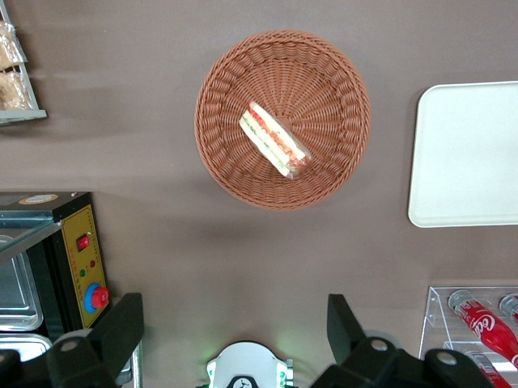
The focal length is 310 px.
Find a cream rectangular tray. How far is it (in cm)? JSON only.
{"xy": [466, 154], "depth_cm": 57.7}
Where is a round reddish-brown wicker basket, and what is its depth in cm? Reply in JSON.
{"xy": [222, 90], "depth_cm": 53.9}
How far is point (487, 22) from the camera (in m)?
0.52
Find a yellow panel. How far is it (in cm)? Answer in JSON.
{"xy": [81, 259], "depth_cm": 57.9}
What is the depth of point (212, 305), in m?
0.69
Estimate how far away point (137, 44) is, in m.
0.54
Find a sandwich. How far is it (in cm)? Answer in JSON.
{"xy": [275, 141], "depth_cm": 49.3}
